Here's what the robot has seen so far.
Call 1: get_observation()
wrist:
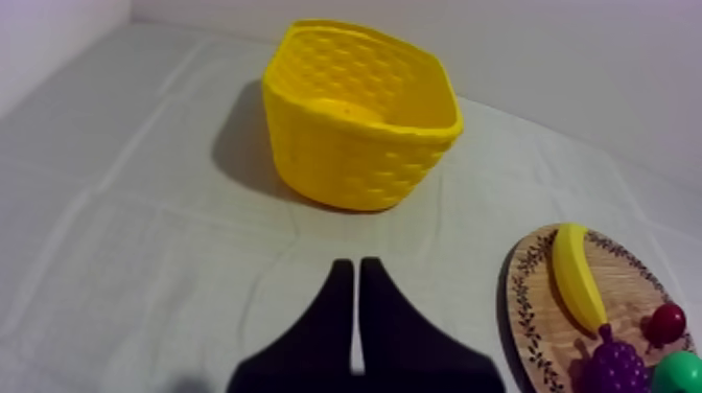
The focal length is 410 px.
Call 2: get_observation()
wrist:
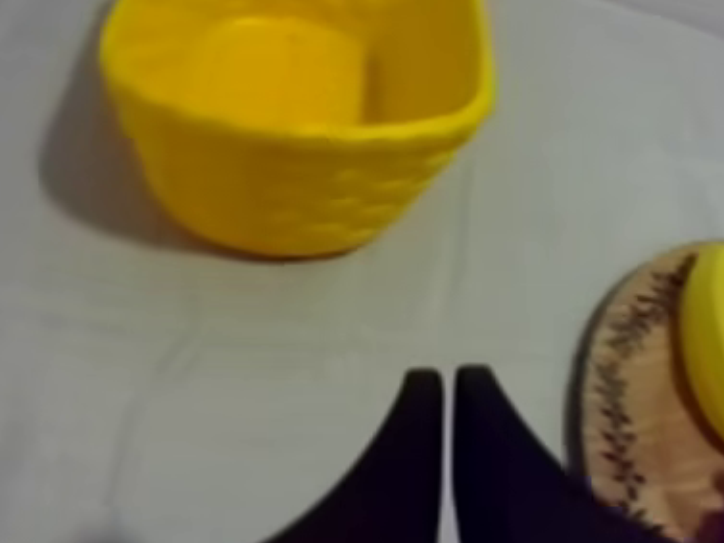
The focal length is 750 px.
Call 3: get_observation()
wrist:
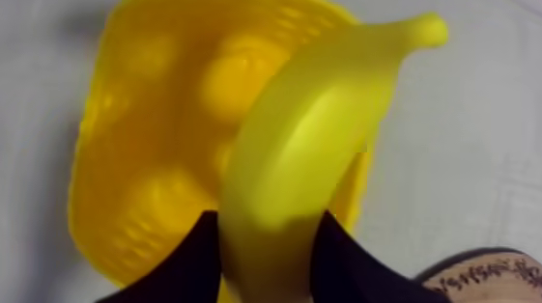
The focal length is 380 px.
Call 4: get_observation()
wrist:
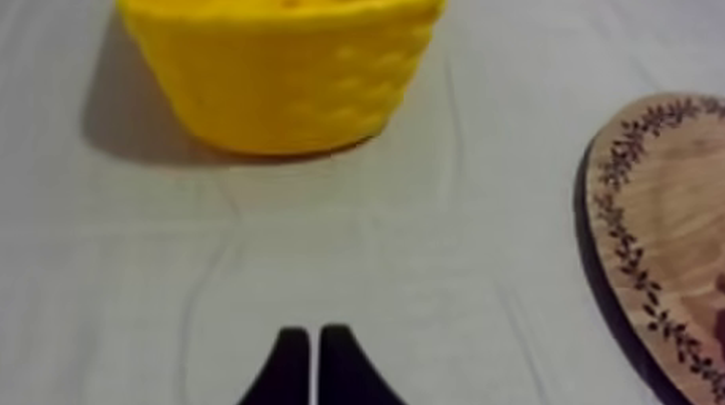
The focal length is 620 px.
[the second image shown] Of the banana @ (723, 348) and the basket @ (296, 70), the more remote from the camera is the basket.
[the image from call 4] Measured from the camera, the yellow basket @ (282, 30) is 29.0 cm away.
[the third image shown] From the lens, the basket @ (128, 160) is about 28.3 cm away.
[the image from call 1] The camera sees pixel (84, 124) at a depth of 41.0 cm.
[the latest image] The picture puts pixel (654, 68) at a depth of 50.4 cm.
